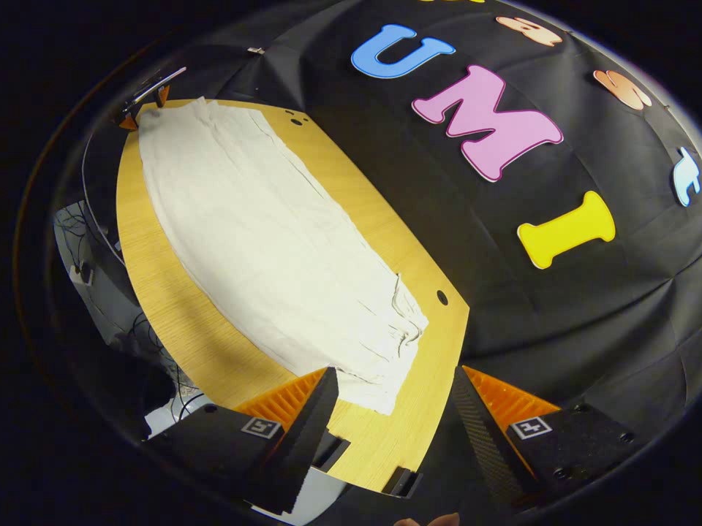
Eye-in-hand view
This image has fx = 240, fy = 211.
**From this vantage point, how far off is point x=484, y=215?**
Approx. 0.597 m.

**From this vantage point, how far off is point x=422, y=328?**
Approx. 0.478 m.

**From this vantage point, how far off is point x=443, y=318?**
Approx. 0.593 m.

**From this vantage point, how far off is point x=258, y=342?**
Approx. 0.265 m.

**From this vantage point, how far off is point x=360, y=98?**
Approx. 0.657 m.

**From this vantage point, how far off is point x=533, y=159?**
Approx. 0.435 m.

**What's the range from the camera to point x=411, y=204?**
Approx. 0.736 m.

